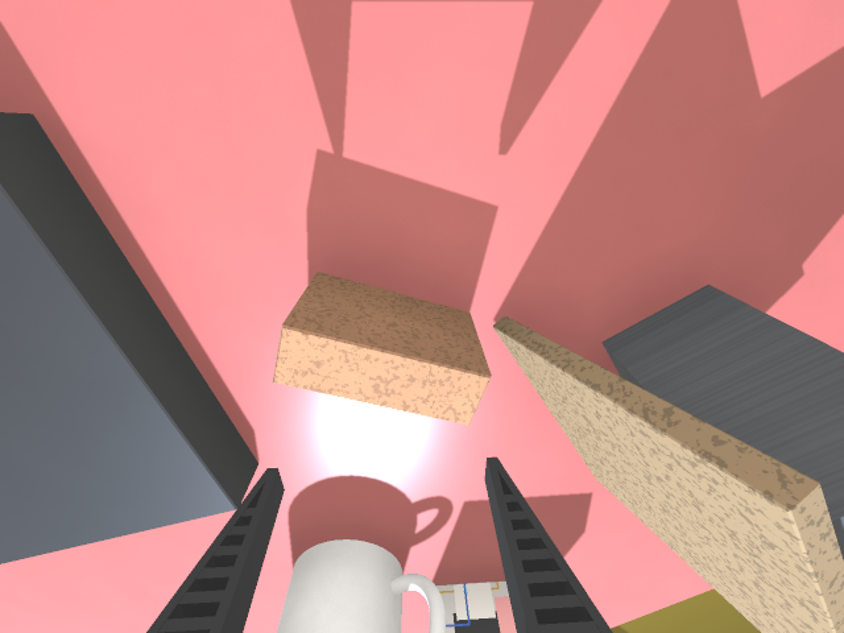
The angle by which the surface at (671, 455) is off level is 73°.
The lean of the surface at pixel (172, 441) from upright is 90°.
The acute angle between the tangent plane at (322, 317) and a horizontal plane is 90°.
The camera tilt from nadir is 26°.
